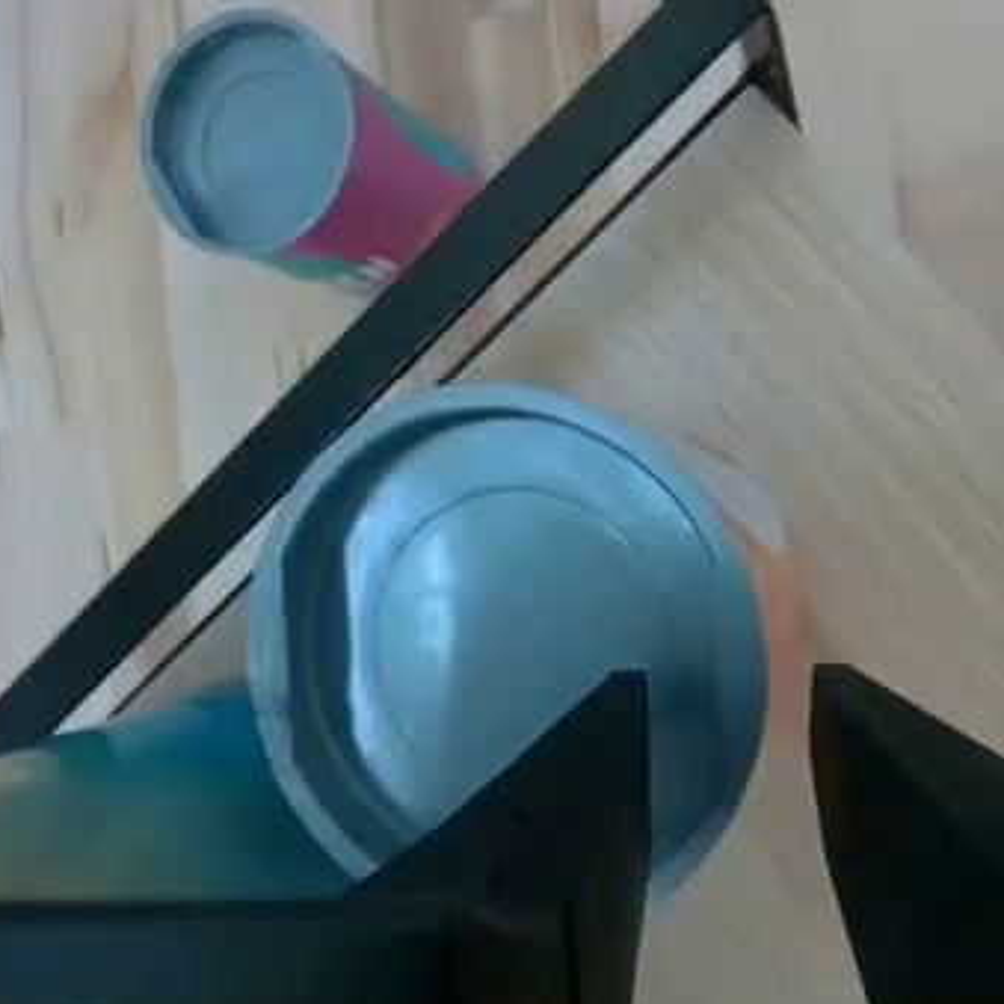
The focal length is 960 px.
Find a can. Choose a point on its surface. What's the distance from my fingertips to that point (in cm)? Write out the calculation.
Where the fingertips would meet: pixel (726, 711), depth: about 11.0 cm
Can: pixel (309, 179), depth: about 25.6 cm
Ahead = object depth - fingertip depth = 25.6 - 11.0 = 14.6 cm
Right of the fingertips: about -9.8 cm
Down from the fingertips: about -11.6 cm
Total distance = sqrt(ahead^2 + right^2 + down^2) = sqrt(14.6^2 + (-9.8)^2 + (-11.6)^2) = 21.1 cm
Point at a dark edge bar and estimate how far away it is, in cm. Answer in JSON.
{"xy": [374, 342], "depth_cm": 13.9}
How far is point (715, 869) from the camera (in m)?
0.164
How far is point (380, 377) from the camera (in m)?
0.139
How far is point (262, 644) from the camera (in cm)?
12.2
